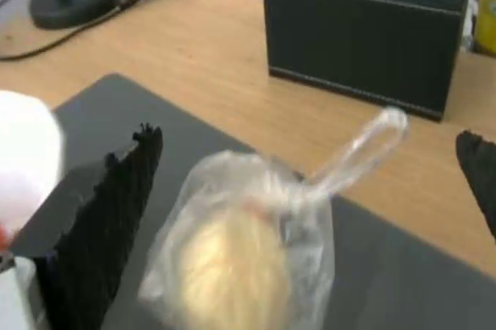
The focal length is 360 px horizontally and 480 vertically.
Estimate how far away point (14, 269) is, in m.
0.066
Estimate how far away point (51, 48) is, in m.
0.546
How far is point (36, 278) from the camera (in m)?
0.069
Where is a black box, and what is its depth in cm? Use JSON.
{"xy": [369, 36], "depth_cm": 34.9}
